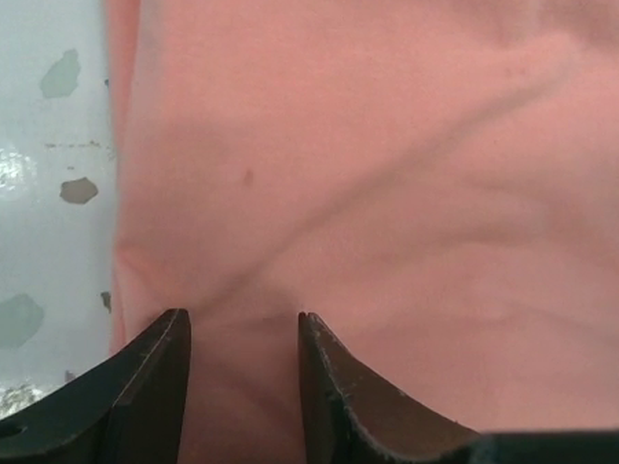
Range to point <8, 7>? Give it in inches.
5.7 inches or so.
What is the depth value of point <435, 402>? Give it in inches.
The depth is 6.6 inches.
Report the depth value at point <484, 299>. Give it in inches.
7.0 inches or so.
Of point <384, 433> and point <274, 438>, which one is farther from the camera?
point <274, 438>
